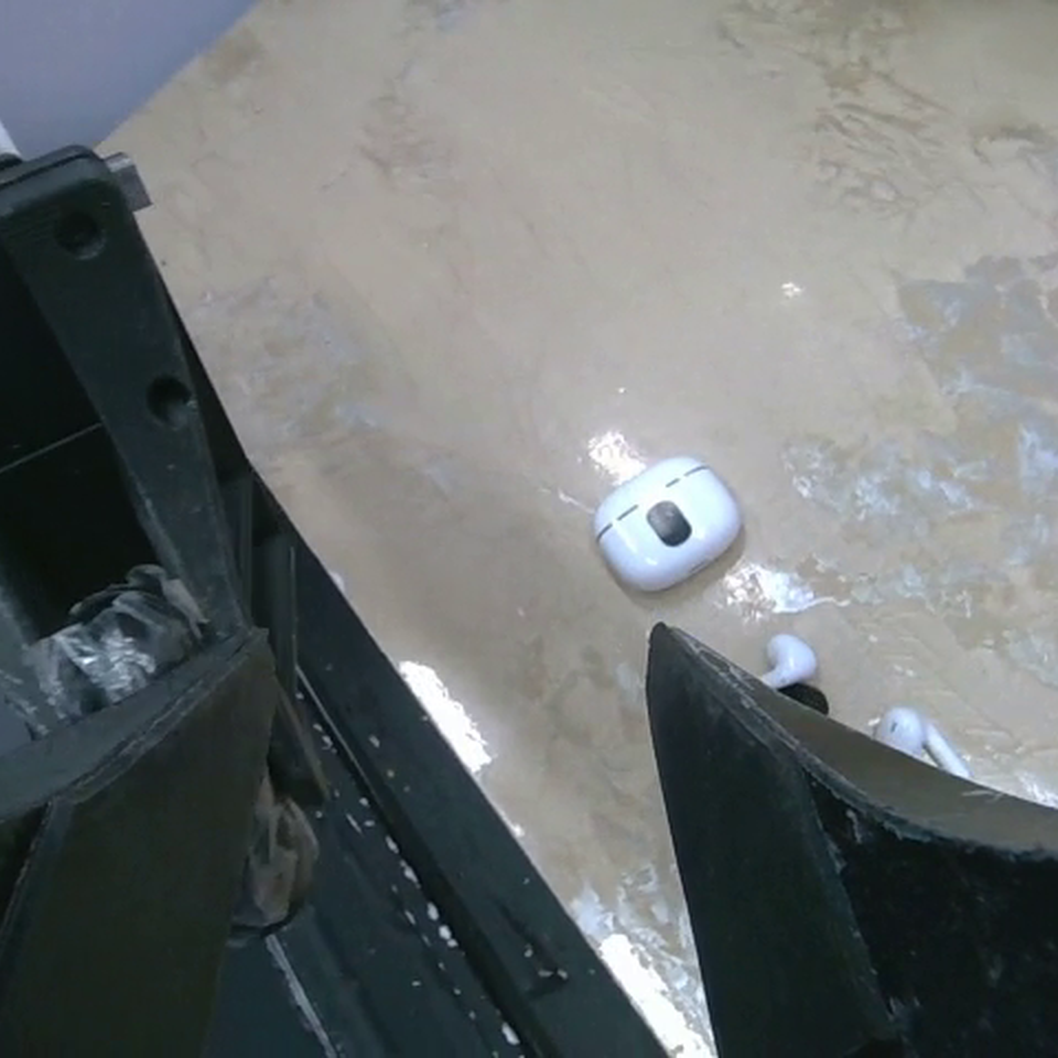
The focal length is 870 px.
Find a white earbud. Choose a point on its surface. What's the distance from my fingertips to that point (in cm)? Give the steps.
Where the fingertips would meet: pixel (454, 646), depth ≈ 14.9 cm
White earbud: pixel (902, 728), depth ≈ 28.9 cm
Ahead = object depth - fingertip depth = 28.9 - 14.9 = 14.0 cm
Right of the fingertips ≈ 14.9 cm
Down from the fingertips ≈ 4.5 cm
Straight-line distance = sqrt(ahead^2 + right^2 + down^2) = sqrt(14.0^2 + 14.9^2 + 4.5^2) = 20.9 cm
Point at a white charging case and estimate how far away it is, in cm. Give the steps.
Position in the image: (673, 519)
Edge pixels: (606, 561), (723, 486)
Size in pixels = sqrt((723 - 606)^2 + (561 - 486)^2) = 139 px
True size ≈ 5.3 cm
Distance from the camera = focal length * true size / size in pixels = 870 * 5.3 / 139 = 33.2 cm
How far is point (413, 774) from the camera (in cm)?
35.7
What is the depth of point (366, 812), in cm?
35.5
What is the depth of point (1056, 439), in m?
0.313
